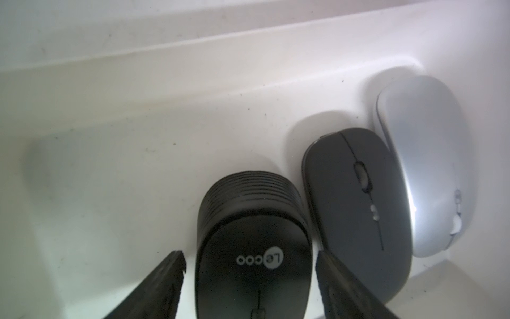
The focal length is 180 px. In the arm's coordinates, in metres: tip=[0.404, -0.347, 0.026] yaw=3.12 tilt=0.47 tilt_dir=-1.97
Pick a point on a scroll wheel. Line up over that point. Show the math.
Scroll wheel: at (364, 178)
Going straight down, the gripper lands at: (252, 258)
Error right in the picture ≈ 0.061 m
Error up in the picture ≈ 0.039 m
Picture right, in the arm's axes = (cos(yaw), sin(yaw)) = (cos(3.12), sin(3.12)) = (-1.000, 0.022)
Picture up, in the arm's axes = (-sin(yaw), cos(yaw)) = (-0.022, -1.000)
Move = error right * picture right + error up * picture up = 0.061 * (-1.000, 0.022) + 0.039 * (-0.022, -1.000) = (-0.062, -0.038) m
Target = tip + move = (0.404, -0.347) + (-0.062, -0.038) = (0.342, -0.385) m
Distance to move = sqrt((-0.062)^2 + (-0.038)^2) = 0.073 m
Lined up before the move (within 0.02 m)? 0.073 >= 0.02, so no
